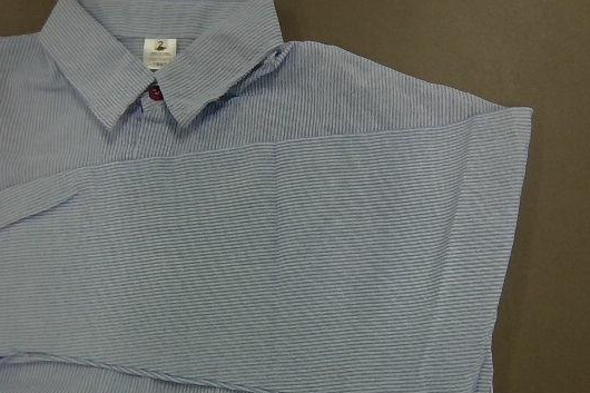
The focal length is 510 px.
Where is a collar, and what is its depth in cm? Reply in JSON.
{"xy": [236, 33], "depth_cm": 38.4}
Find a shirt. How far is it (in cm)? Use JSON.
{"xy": [238, 247], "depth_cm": 37.5}
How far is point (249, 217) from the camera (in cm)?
37.7
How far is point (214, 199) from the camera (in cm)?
38.1
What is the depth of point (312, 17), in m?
0.39
